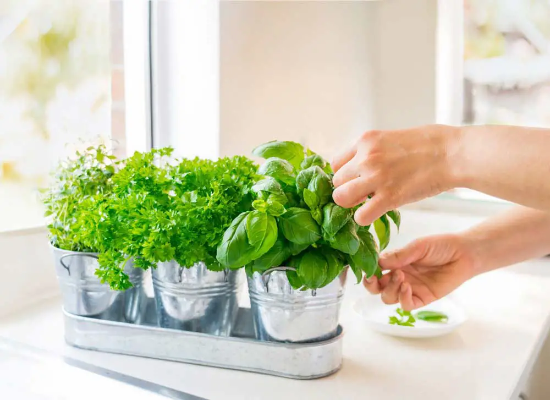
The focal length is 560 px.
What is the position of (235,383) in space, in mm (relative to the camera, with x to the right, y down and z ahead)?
(-55, 251, 765)

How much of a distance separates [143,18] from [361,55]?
0.65 metres

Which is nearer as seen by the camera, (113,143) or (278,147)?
(278,147)

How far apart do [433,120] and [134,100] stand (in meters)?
0.86

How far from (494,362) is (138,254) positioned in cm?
57

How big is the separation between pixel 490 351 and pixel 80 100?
1.03 metres

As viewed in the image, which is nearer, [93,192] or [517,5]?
[93,192]

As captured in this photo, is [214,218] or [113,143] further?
[113,143]

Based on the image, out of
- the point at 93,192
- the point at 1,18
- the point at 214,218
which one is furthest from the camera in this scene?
the point at 1,18

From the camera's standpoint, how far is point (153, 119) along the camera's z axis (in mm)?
1568

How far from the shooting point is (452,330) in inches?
38.4

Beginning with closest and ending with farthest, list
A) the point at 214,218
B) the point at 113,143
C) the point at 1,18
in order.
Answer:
the point at 214,218
the point at 1,18
the point at 113,143

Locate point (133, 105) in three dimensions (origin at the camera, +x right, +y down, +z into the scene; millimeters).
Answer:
(-390, -259, 1537)

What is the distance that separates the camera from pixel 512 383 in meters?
0.81

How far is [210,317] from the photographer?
825mm

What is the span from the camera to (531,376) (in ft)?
3.83

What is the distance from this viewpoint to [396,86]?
1.67 m

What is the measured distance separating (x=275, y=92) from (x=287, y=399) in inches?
41.2

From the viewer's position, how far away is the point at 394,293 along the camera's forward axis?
0.94m

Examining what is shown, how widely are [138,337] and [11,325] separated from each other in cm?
31

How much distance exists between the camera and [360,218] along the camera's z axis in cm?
69

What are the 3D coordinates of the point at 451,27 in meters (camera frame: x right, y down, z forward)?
(0.51, -0.49, 1.59)

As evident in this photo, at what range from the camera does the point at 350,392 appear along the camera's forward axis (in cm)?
76
